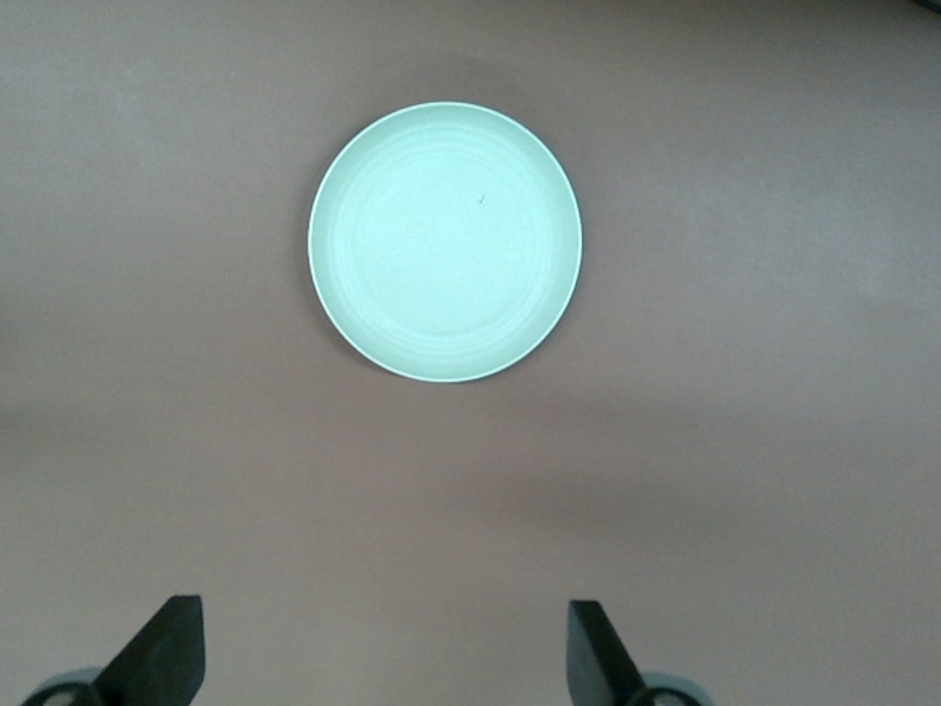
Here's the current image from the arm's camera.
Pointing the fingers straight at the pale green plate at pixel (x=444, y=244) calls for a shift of 25 millimeters to the right and 138 millimeters up.
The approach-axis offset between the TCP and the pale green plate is 384 millimeters.
